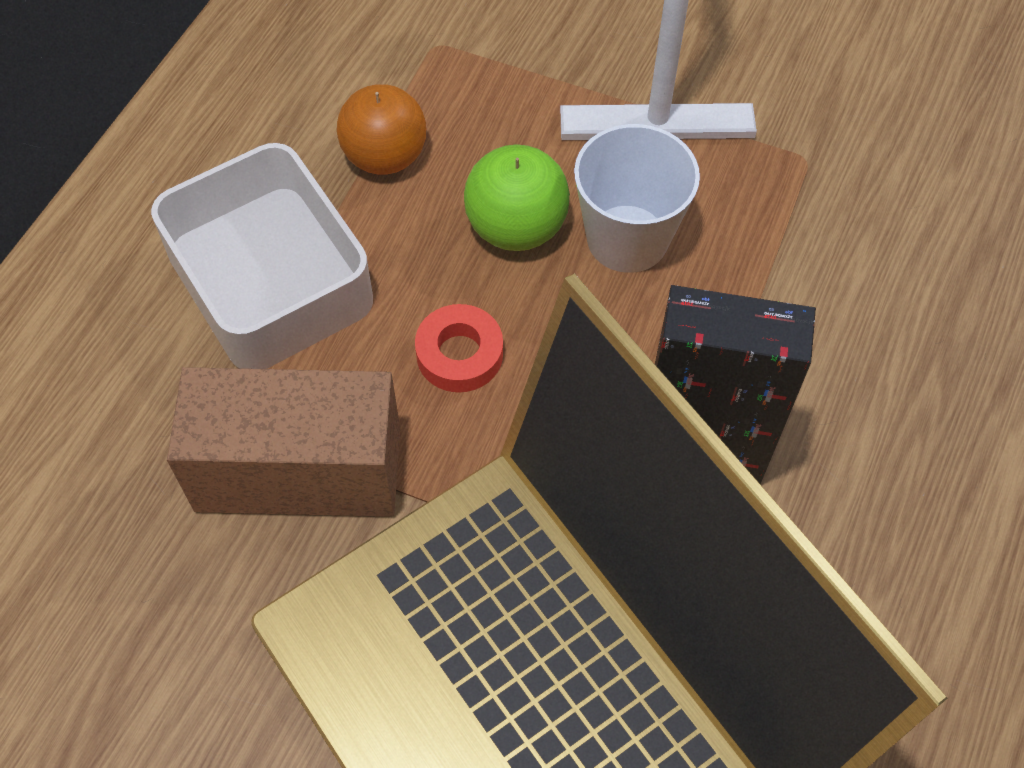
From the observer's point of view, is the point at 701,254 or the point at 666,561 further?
the point at 701,254

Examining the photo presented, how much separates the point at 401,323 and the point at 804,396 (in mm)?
307

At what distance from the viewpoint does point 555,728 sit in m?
0.835

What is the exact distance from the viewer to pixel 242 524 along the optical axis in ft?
3.009

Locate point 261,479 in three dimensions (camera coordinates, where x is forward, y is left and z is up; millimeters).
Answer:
(866, 166, -63)

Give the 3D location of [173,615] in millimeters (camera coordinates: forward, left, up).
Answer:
(885, 229, -157)

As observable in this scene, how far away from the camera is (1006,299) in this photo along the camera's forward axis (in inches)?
39.76

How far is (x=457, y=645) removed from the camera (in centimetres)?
86.1

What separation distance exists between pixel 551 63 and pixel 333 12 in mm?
200

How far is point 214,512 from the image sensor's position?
91.7 centimetres

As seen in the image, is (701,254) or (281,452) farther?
(701,254)

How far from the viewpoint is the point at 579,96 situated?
1.102 m

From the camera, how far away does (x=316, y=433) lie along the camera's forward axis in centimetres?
85.2

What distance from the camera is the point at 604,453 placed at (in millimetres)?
817

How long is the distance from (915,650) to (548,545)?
0.838 feet

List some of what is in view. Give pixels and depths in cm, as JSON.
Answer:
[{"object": "box", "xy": [286, 441], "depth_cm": 84.9}, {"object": "laptop", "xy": [595, 601], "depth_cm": 87.5}]

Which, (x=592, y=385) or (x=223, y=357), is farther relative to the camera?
(x=223, y=357)

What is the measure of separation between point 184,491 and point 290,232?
0.245 m
